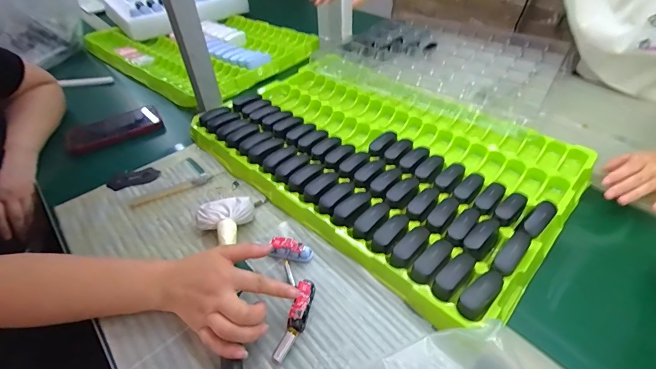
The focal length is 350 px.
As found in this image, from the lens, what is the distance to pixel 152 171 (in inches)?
22.55

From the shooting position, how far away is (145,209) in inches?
20.26

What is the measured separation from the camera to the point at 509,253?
1.332ft

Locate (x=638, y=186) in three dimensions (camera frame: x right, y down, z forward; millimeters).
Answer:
(414, 3, 463)

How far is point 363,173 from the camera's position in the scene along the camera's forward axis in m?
0.522

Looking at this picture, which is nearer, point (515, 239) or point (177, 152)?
point (515, 239)

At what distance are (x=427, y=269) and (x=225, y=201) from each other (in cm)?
28.0

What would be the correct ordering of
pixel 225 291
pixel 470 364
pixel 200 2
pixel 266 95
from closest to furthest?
pixel 470 364 < pixel 225 291 < pixel 266 95 < pixel 200 2

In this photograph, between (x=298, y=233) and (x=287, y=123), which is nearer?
(x=298, y=233)

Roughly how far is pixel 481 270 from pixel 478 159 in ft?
0.777

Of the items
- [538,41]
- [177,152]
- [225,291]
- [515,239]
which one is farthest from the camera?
[538,41]

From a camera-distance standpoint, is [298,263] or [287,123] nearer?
[298,263]

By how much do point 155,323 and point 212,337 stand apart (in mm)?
94

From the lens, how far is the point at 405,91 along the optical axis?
690 mm

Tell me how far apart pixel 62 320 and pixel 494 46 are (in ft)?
3.144

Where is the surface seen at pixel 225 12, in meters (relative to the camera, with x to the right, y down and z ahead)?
(-0.312, -0.525, 1.058)

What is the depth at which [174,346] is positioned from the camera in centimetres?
37.8

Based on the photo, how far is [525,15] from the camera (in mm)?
1033

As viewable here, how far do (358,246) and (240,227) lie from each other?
0.557 ft

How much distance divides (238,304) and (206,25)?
92.9 centimetres

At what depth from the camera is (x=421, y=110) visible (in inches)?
26.42

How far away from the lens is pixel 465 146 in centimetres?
59.1

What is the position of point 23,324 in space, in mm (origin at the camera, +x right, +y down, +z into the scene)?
(-318, 146, 361)
